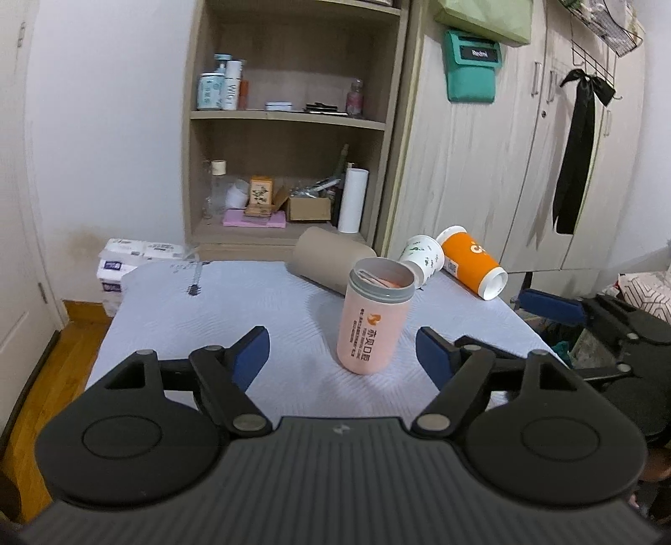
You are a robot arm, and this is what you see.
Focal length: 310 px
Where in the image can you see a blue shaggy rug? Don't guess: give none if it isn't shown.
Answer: none
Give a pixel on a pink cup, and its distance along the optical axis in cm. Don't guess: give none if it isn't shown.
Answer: (373, 319), 27 centimeters
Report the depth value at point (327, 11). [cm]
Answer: 61
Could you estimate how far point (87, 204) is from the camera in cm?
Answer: 93
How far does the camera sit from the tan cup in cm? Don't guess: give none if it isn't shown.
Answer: 43
